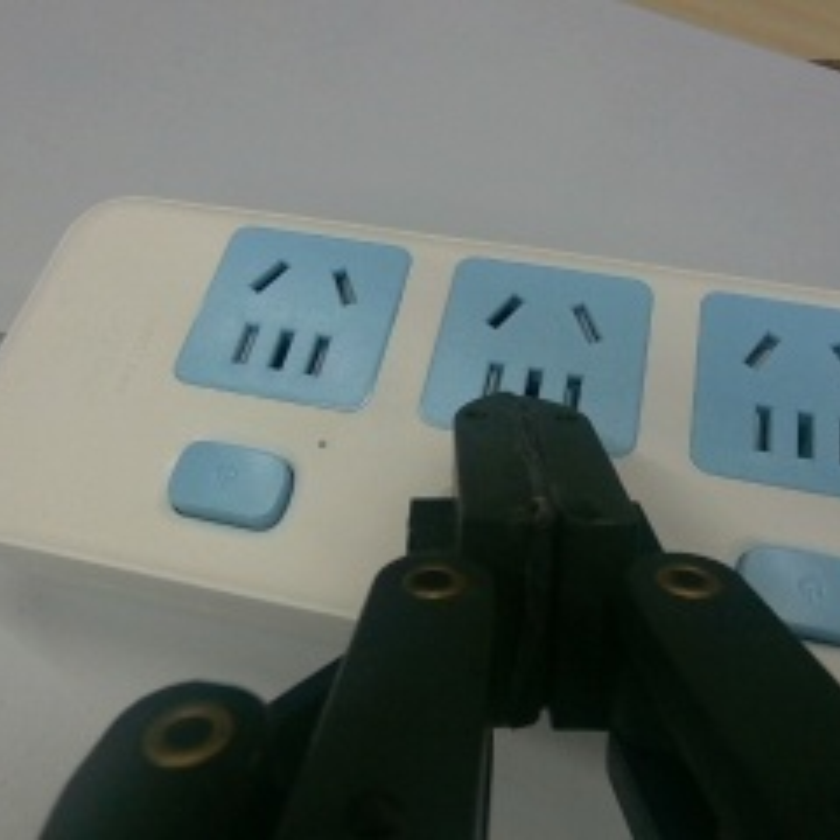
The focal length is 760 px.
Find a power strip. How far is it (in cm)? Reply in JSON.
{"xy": [197, 442], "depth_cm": 11.8}
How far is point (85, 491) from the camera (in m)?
0.117
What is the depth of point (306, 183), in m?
0.187
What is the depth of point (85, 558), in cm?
11.2
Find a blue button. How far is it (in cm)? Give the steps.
Pixel: (229, 481)
Edge pixels: (174, 473), (288, 496)
Span in the image = √((288 − 174)² + (496 − 473)²) = 116 px
Real span ≈ 1.8 cm
Distance = focal length × real span / span in the image = 760 × 1.8 / 116 = 11.8 cm
